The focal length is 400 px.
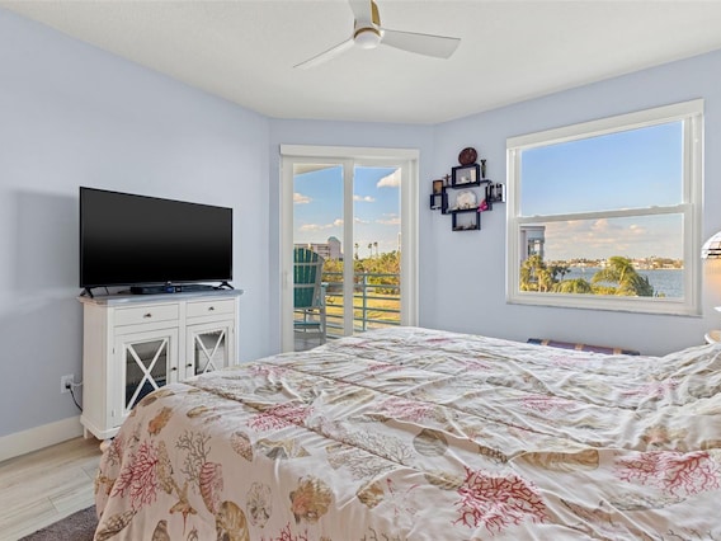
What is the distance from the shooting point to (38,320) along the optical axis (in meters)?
2.38

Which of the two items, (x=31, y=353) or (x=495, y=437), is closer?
(x=495, y=437)

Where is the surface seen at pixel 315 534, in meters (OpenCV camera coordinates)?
(-0.09, 0.52, 0.79)

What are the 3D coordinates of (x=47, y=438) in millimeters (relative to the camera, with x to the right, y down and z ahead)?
(-1926, 1034, 2395)

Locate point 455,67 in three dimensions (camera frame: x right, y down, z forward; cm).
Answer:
(69, -149, 299)

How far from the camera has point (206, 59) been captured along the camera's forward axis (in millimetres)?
2809

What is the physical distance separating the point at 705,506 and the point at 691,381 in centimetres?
77

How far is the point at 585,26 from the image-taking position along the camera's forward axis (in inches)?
98.0

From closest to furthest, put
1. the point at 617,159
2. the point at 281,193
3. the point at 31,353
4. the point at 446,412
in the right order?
the point at 446,412, the point at 31,353, the point at 617,159, the point at 281,193

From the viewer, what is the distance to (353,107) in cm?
372

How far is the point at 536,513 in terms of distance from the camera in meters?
0.73

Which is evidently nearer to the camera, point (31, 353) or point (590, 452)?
point (590, 452)

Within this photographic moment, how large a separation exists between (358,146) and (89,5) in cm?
241

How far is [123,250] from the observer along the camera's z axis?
2556 millimetres

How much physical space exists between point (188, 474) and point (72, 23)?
2.75m

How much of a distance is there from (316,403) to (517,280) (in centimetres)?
301

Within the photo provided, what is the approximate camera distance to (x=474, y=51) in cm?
276

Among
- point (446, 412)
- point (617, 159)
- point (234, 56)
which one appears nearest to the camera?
point (446, 412)

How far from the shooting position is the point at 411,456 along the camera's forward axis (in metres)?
0.93

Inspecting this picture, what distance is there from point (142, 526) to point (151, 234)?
202 centimetres

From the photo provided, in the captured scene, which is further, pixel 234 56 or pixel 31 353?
pixel 234 56

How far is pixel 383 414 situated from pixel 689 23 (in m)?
3.01

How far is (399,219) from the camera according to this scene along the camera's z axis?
14.0ft
